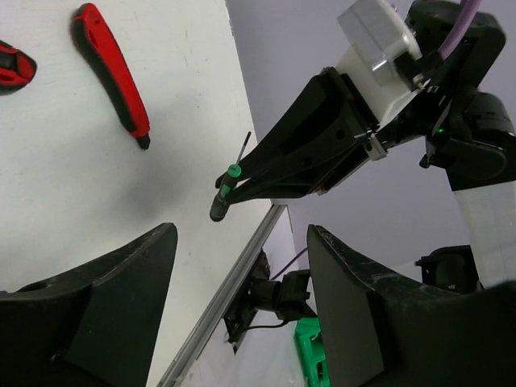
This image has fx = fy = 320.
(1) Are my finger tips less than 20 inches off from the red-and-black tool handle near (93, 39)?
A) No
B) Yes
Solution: B)
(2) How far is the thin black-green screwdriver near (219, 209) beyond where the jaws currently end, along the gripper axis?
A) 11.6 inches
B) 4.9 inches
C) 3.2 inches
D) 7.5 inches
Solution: C)
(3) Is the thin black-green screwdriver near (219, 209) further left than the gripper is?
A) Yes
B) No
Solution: A)
